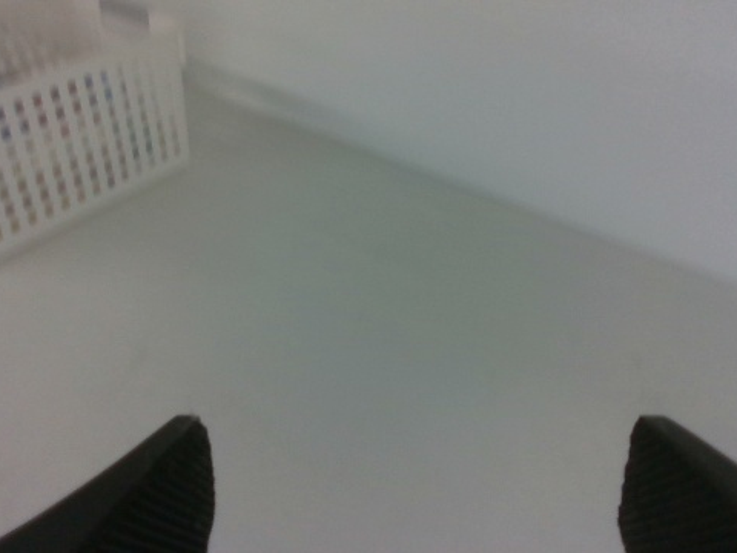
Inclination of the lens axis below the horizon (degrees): 39
